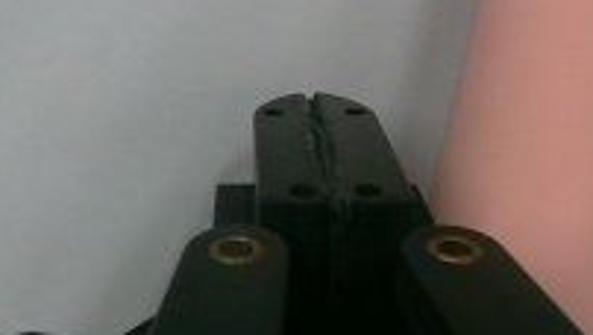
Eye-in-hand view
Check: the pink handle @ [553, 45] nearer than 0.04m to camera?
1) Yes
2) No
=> 2
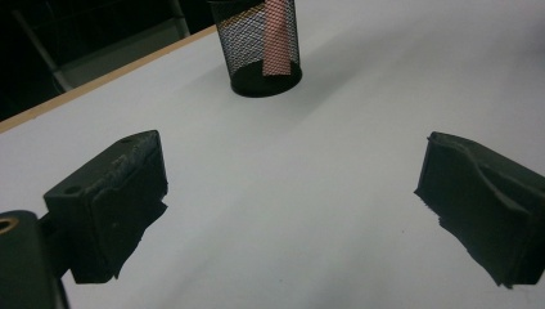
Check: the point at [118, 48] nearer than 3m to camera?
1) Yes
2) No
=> 1
